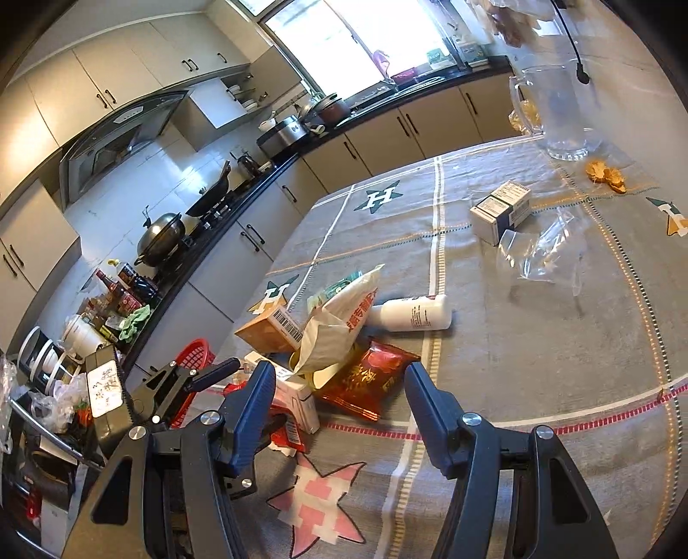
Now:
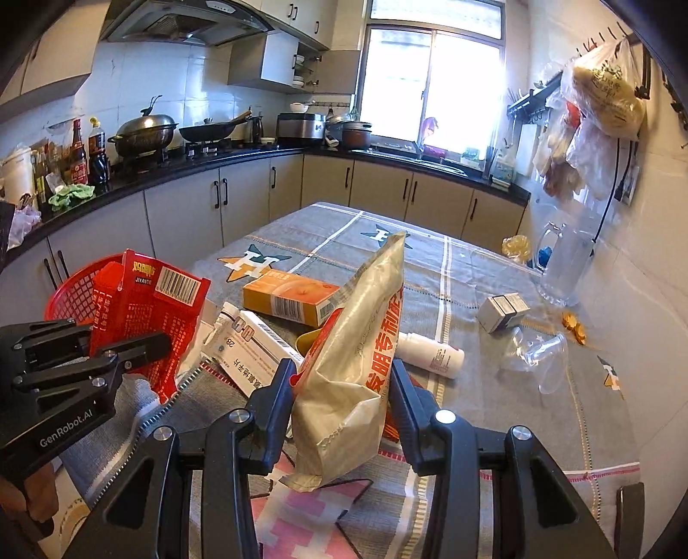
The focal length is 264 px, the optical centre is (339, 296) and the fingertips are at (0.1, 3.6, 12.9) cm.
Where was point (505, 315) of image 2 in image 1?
[498, 218]
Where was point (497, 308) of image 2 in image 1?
[484, 215]
